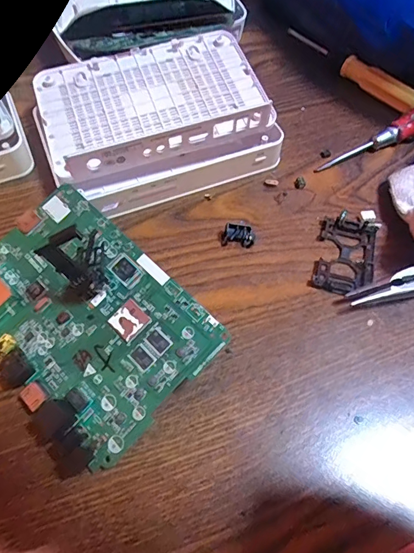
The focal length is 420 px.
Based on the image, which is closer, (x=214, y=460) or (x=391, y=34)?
(x=214, y=460)

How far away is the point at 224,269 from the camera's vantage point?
0.301 meters

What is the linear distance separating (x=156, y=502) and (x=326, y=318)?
152 mm

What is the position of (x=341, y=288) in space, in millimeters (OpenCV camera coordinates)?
(91, 8, 288)

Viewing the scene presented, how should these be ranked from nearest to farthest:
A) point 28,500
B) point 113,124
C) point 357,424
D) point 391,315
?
point 28,500
point 357,424
point 391,315
point 113,124

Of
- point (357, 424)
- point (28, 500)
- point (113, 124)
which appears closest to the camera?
point (28, 500)

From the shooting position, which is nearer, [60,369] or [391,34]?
[60,369]

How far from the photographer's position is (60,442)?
236mm

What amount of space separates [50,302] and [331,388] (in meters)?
0.182

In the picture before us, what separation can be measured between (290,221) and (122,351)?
161mm

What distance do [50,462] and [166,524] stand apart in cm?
7.2

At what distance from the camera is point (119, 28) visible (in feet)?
1.238

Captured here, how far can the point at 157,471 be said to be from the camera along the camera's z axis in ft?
0.759

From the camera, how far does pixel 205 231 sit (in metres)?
0.317

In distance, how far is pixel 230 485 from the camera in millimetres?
229

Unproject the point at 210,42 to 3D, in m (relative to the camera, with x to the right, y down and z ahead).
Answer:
(0.003, -0.206, 0.372)

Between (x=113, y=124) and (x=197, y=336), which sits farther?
(x=113, y=124)

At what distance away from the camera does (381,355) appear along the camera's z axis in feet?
0.883

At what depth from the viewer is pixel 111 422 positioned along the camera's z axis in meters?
0.235

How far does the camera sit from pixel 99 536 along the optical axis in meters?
0.214

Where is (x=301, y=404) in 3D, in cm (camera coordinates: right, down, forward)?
(5.6, 7.6, 25.2)

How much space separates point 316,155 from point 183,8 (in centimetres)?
17.2

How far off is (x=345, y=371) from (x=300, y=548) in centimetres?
10.0
